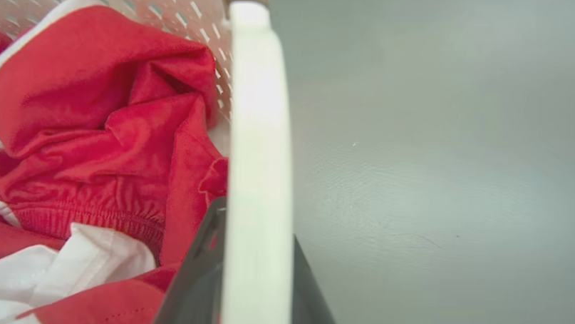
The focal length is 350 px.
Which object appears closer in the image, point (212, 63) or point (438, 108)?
point (212, 63)

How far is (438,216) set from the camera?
0.666 ft

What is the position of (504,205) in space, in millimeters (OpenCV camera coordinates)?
(119, 25, 201)

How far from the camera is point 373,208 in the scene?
20.7 cm

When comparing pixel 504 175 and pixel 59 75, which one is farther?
pixel 504 175

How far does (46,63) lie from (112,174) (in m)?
0.051

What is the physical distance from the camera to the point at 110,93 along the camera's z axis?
15.6cm

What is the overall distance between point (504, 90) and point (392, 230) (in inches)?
3.95

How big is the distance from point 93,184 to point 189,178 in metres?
0.042

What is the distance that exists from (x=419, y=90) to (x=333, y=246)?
0.339 ft

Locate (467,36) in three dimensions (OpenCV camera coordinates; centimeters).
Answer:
(10.3, -7.2, 21.7)

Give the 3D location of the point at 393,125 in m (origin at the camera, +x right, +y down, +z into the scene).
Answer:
(0.061, -0.021, 0.213)

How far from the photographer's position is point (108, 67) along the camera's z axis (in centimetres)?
14.8

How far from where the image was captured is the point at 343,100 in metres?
0.218

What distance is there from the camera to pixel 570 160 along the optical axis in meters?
0.201

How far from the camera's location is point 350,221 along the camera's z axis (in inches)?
8.16

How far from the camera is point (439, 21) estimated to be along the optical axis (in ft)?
0.722

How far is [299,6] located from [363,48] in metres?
0.048

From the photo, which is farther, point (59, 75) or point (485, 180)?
point (485, 180)

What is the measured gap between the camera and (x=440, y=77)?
21.5cm

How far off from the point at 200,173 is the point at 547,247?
0.189m
